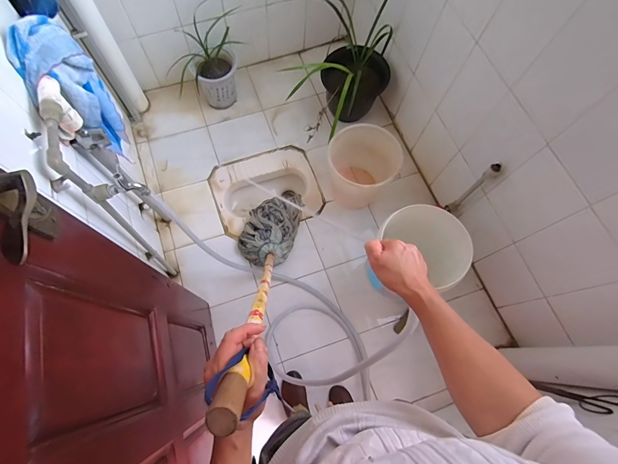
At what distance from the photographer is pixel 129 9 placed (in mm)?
1286

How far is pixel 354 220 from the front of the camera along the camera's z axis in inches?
58.94

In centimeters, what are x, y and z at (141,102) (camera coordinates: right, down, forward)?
(-83.0, -63.2, 155.4)

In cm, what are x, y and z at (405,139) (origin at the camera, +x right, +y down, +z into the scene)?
(46.0, -44.6, 162.5)

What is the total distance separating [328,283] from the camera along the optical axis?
4.527 feet

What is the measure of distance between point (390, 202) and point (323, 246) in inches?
14.90

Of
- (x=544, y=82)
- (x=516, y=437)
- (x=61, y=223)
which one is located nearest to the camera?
(x=516, y=437)

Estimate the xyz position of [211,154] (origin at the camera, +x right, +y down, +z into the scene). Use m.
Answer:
(-0.481, -0.375, 1.547)

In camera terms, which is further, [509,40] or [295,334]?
[295,334]

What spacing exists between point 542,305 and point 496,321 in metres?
0.241

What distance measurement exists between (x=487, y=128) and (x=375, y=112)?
0.685 metres

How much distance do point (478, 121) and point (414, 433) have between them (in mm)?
1117

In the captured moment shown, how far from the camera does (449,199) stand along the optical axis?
1408 millimetres

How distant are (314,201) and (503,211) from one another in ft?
2.428

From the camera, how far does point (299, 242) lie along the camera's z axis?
1.423 metres

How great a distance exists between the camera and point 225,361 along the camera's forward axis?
334mm

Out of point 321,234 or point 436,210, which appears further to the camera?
point 321,234

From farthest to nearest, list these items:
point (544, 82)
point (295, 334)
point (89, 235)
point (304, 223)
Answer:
point (304, 223), point (295, 334), point (544, 82), point (89, 235)

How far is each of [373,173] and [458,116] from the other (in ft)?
1.279

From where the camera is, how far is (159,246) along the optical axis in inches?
52.37

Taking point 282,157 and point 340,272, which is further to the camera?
point 282,157

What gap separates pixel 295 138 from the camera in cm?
162.1

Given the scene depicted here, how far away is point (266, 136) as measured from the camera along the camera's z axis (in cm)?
161.8
